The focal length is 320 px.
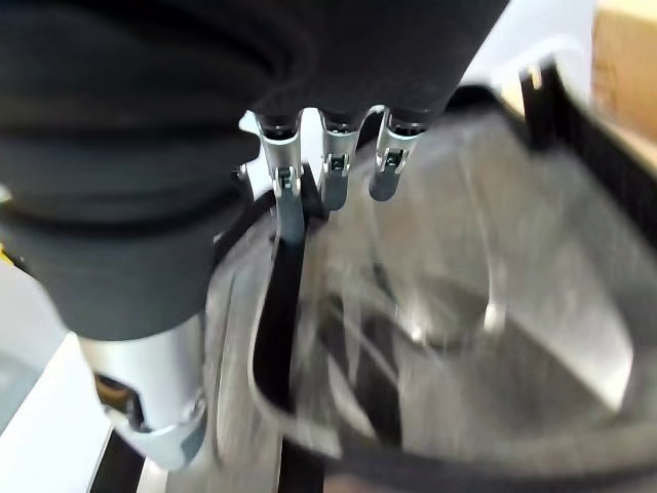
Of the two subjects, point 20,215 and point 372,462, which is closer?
point 20,215

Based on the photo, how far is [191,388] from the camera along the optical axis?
0.231 ft

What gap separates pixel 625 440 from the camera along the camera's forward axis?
0.109m

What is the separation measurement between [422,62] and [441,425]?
15.7cm

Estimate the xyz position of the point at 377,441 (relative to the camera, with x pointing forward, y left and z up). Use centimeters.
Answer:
(15.7, -3.1, -8.6)

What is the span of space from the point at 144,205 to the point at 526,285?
0.691ft

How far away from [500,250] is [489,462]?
140mm

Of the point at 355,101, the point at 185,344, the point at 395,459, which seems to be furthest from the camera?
the point at 395,459

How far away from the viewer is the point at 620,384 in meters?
0.143

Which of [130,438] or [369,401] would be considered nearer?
[130,438]

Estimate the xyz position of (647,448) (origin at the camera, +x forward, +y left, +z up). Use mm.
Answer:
(105, -111, -62)

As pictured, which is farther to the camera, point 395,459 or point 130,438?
point 395,459

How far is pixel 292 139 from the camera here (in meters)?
0.130

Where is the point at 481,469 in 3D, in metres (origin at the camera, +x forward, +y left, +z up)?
(0.110, -0.057, -0.070)

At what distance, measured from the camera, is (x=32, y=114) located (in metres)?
0.035

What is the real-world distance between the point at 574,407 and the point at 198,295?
171mm

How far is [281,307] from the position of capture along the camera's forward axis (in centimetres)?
16.5

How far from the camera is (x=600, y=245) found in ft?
0.620

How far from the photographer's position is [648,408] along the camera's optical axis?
0.130 metres

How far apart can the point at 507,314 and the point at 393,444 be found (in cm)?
9.7

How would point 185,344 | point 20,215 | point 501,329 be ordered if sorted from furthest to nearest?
1. point 501,329
2. point 185,344
3. point 20,215

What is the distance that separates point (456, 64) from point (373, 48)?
0.84 inches

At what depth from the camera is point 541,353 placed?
0.544 feet
